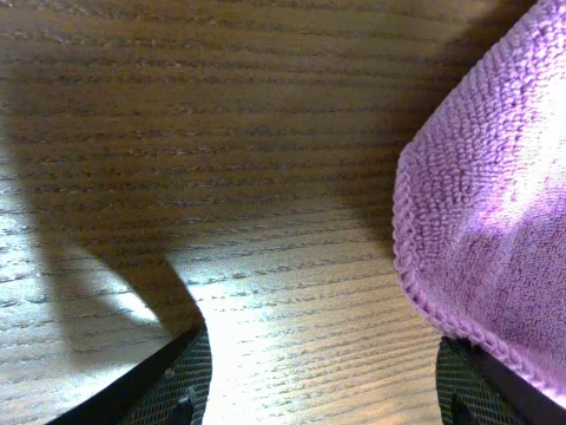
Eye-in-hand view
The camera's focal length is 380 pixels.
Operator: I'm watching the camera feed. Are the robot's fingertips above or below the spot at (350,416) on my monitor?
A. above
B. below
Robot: A
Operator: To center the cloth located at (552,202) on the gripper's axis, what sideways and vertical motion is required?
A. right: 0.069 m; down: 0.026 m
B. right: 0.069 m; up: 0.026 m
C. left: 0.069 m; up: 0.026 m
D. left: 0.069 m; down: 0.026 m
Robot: B
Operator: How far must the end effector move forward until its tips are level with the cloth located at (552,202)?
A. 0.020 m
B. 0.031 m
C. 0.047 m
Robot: B
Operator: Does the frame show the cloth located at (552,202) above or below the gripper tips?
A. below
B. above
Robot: B
